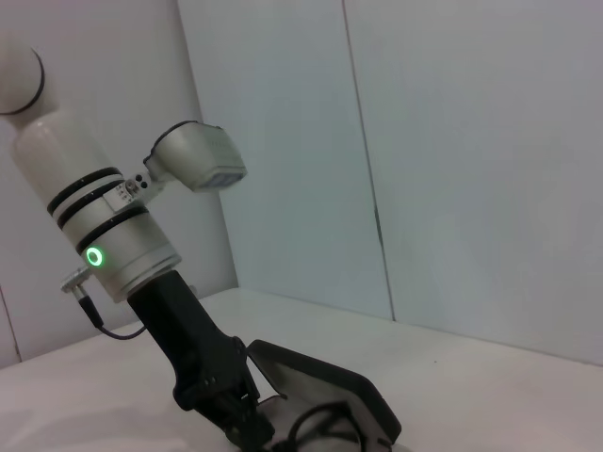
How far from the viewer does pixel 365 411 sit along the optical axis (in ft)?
1.43

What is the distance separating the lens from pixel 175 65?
3.466ft

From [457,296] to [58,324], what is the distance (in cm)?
64.2

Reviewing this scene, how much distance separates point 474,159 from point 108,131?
64.7 cm

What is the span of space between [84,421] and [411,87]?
0.52 meters

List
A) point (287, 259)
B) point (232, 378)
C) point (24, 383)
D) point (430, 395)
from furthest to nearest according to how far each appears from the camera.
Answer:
1. point (287, 259)
2. point (24, 383)
3. point (430, 395)
4. point (232, 378)

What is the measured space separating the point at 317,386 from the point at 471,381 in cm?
18.3

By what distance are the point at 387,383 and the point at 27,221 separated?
2.063 feet

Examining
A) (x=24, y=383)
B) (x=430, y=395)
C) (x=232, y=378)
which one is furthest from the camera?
(x=24, y=383)

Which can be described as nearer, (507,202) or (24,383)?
(507,202)

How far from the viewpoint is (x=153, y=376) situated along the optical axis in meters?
0.73

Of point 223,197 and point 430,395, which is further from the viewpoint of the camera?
point 223,197

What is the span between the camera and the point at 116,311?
0.99 m

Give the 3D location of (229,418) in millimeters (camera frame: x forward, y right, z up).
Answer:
(460, -63, -153)

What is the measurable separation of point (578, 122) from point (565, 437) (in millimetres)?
264

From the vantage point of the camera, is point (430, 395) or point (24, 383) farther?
point (24, 383)

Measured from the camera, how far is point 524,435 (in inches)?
18.58

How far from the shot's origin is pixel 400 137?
26.34 inches

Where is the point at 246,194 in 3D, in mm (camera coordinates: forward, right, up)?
(991, -108, 59)

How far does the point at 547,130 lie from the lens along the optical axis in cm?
52.6

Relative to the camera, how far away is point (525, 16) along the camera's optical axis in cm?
51.7

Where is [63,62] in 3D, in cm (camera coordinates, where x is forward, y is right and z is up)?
(93.5, -39.7, 26.9)

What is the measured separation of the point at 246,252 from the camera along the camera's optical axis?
1.04 meters
